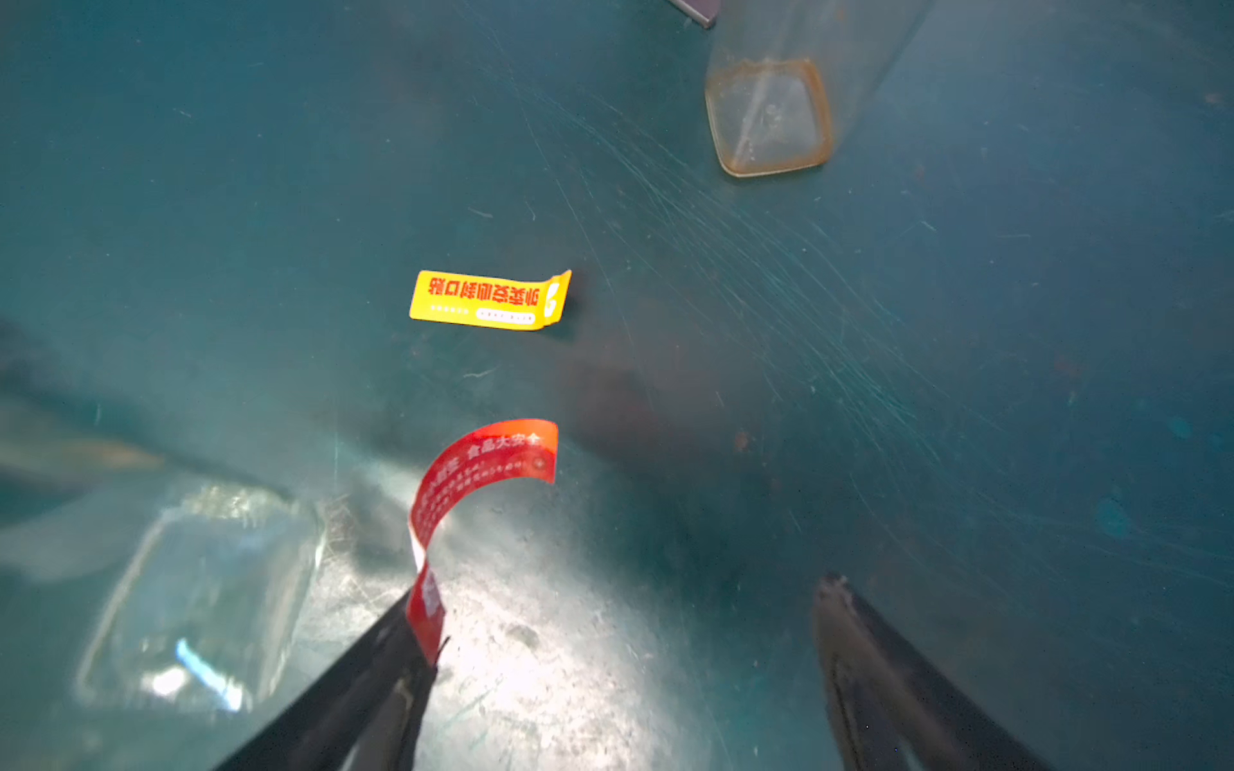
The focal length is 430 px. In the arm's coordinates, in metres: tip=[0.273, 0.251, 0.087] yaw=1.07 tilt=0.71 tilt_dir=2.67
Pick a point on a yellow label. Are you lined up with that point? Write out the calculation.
Yellow label: at (490, 301)
Where the gripper would land if it went straight down: (623, 553)
Offset right in the picture ≈ -0.060 m
Offset up in the picture ≈ 0.098 m
Picture right, in the arm's axes = (cos(yaw), sin(yaw)) = (cos(1.07), sin(1.07)) = (0.480, 0.877)
Picture up, in the arm's axes = (-sin(yaw), cos(yaw)) = (-0.877, 0.480)
Move = offset right * picture right + offset up * picture up = -0.060 * (0.480, 0.877) + 0.098 * (-0.877, 0.480) = (-0.115, -0.006) m
New position = tip + move = (0.273, 0.251) + (-0.115, -0.006) = (0.158, 0.245) m
Distance to move = sqrt((-0.115)^2 + (-0.006)^2) = 0.115 m
Lined up (within 0.02 m)? 0.115 >= 0.02, so no
